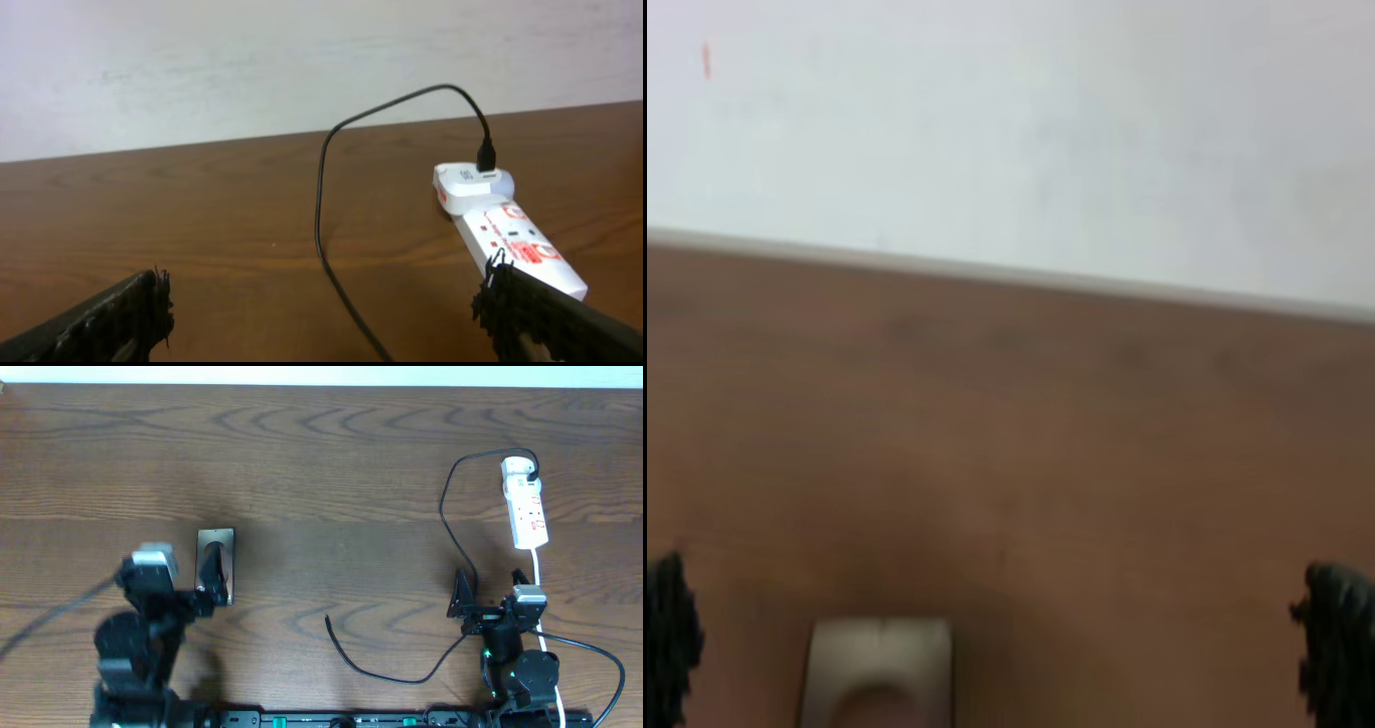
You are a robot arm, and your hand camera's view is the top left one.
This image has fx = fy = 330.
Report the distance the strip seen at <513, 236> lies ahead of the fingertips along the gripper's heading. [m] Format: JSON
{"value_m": 0.182}
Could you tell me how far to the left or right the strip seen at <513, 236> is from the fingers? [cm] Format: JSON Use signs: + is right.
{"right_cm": 18.0}
